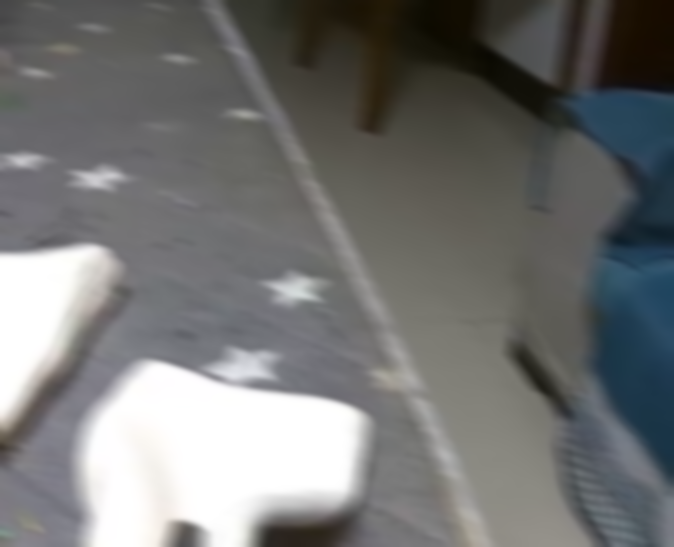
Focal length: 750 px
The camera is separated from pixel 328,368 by 10.3 in.
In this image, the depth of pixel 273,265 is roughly 12.5 in.
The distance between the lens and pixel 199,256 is 12.4 in.
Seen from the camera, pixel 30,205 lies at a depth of 13.4 in.
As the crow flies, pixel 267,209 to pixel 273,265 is 2.0 in.
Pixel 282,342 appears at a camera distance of 10.7 in.
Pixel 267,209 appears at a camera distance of 14.2 in.
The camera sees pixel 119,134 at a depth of 16.7 in.
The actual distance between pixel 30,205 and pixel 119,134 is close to 3.9 in.
